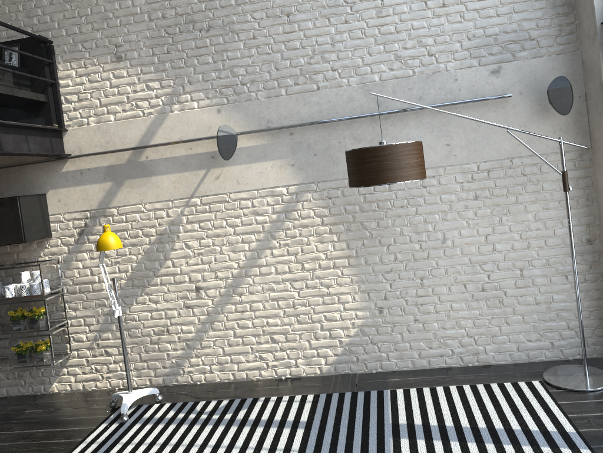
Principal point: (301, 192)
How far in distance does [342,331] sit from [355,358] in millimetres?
266

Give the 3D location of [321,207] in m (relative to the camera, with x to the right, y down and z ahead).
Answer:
(0.17, 0.13, 4.59)

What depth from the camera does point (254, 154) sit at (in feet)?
15.2

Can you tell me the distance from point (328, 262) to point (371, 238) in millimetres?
432

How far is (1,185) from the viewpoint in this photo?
5027mm

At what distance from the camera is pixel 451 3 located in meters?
4.34

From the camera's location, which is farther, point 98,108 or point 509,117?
point 98,108

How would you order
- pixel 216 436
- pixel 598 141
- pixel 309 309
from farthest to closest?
pixel 309 309 > pixel 598 141 > pixel 216 436

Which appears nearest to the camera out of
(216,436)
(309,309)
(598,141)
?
(216,436)

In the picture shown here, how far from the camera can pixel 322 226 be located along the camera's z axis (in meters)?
4.60

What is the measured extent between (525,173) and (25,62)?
4.55 meters

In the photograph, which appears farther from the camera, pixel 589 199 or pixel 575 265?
pixel 589 199

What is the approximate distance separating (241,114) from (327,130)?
2.57 ft

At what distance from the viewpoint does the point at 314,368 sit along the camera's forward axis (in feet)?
15.3

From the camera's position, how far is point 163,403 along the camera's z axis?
450 cm

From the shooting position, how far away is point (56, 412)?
460 cm

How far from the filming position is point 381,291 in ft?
14.9

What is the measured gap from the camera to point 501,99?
4317 mm

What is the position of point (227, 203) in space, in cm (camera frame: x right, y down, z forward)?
(-67, 10, 471)

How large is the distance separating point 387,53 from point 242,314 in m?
2.63

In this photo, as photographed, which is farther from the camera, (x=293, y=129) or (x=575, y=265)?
(x=293, y=129)

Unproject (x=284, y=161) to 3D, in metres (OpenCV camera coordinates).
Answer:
(-0.15, -0.27, 4.61)

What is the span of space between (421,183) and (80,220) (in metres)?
3.17
